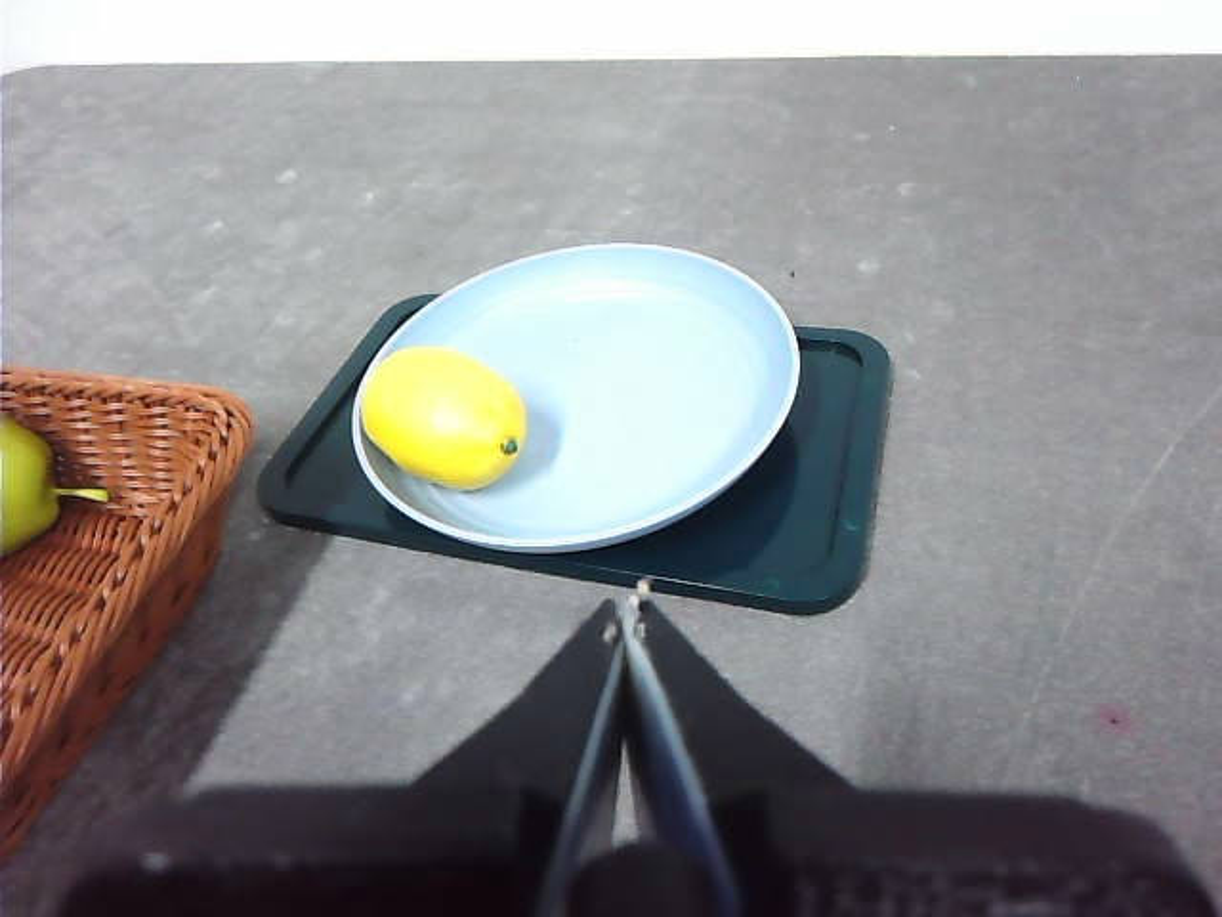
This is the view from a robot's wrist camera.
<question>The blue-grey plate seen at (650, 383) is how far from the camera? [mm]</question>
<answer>about 404 mm</answer>
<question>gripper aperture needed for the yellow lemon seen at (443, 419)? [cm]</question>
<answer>about 7.0 cm</answer>
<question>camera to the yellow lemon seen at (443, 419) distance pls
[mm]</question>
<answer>about 339 mm</answer>
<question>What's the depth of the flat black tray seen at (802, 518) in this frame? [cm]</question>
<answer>about 34.6 cm</answer>
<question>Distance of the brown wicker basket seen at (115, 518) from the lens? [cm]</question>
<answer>about 38.5 cm</answer>
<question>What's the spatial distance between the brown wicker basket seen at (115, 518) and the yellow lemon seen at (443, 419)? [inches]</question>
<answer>about 6.6 in</answer>
